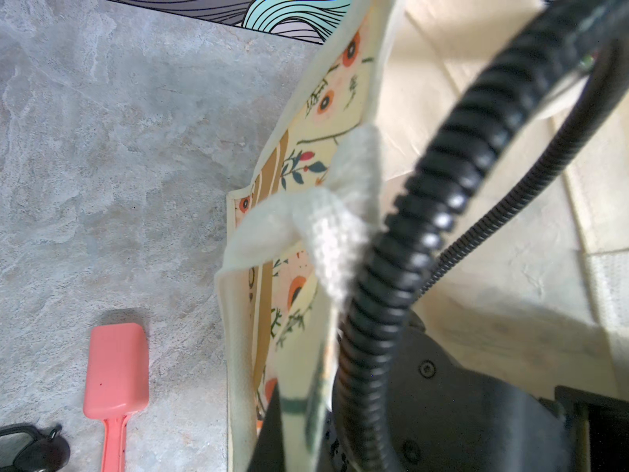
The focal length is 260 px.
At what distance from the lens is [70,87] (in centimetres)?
30.7

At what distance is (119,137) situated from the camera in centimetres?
31.2

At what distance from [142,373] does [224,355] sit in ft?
0.263

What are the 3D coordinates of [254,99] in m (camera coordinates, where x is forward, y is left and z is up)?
(0.407, 0.096, 0.197)

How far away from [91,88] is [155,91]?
0.248 feet

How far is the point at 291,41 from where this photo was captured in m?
0.475

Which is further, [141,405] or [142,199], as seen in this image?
[142,199]

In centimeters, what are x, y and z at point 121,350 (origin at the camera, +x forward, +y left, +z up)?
(22.7, 18.2, -10.0)

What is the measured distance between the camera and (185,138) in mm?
344

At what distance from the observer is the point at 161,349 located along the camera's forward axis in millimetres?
262

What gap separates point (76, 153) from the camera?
287mm

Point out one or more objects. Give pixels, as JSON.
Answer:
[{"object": "white handle", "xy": [327, 228]}]

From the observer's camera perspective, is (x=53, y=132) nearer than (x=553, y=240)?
No

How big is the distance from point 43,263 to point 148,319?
119 mm

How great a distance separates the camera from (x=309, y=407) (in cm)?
6.5

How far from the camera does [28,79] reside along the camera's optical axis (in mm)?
290

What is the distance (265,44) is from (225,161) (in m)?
0.231

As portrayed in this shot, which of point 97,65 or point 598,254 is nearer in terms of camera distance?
point 598,254
